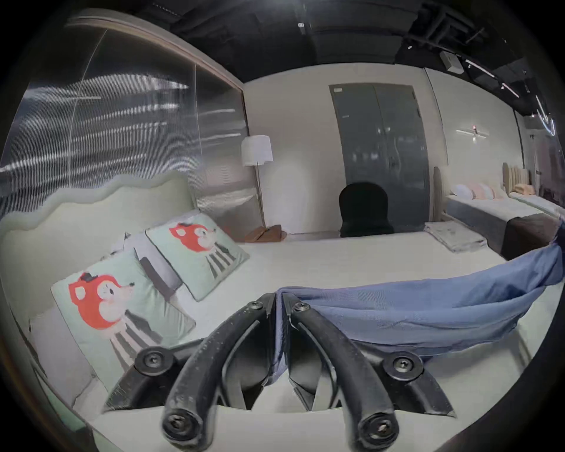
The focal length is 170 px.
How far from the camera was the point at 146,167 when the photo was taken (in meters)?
0.828

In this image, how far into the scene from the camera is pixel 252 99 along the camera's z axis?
7.200 feet

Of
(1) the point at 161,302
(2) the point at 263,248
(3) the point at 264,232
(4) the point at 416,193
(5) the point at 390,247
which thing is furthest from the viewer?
(4) the point at 416,193

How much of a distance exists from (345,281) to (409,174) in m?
2.419

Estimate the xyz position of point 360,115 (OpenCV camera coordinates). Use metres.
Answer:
(1.122, -1.607, 1.931)

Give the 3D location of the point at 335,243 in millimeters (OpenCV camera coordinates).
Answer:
(302, 105, 930)

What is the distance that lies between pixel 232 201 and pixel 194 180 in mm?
613

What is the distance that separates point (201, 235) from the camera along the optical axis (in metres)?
0.759

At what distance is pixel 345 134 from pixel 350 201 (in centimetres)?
123.8

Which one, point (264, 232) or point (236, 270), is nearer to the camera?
point (236, 270)

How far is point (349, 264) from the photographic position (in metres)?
0.697

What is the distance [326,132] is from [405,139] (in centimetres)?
124.1

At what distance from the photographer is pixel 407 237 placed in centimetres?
80.1

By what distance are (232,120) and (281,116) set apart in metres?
0.739

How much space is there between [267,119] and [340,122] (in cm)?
109.8

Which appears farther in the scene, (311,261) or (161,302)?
(311,261)

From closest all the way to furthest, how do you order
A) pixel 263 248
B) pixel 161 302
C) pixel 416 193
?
pixel 161 302 < pixel 263 248 < pixel 416 193

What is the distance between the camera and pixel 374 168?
6.988 ft

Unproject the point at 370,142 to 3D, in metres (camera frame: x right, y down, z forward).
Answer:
(1.270, -1.210, 2.023)

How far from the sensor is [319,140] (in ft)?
7.189

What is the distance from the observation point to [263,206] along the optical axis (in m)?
2.631

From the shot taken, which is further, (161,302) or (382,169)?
(382,169)

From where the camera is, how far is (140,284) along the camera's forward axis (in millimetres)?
392
